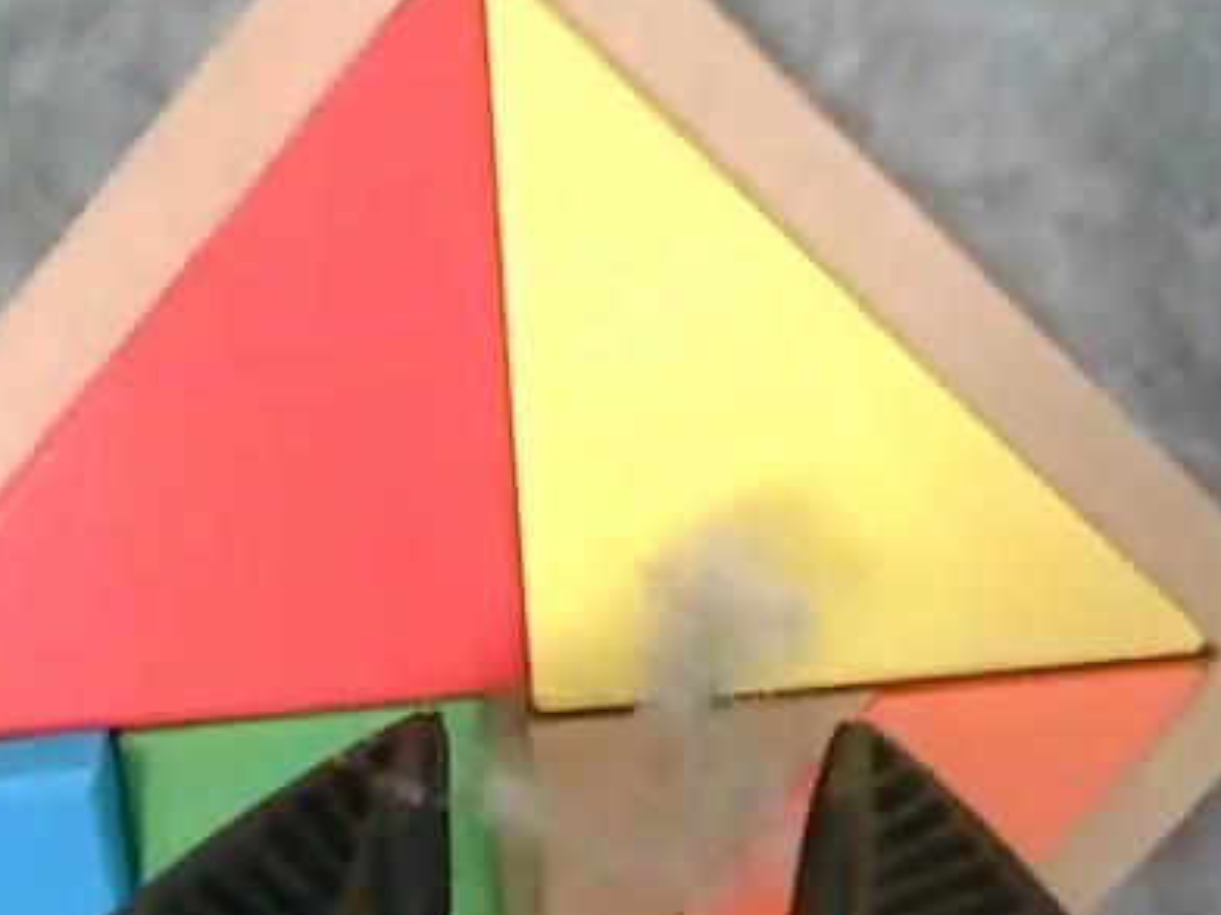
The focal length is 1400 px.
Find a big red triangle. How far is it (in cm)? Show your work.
Pixel: (260, 523)
Edges: (129, 339), (522, 657)
Apparent size = sqrt((522 - 129)^2 + (657 - 339)^2) = 506 px
Physical size ≈ 4.8 cm
Distance = focal length * physical size / apparent size = 1400 * 4.8 / 506 = 13.3 cm
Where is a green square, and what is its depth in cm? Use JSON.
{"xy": [198, 772], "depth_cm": 13.9}
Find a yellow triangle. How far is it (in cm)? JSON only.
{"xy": [704, 382], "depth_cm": 13.4}
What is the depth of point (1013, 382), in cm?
13.7
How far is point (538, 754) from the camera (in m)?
0.140
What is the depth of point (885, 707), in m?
0.142
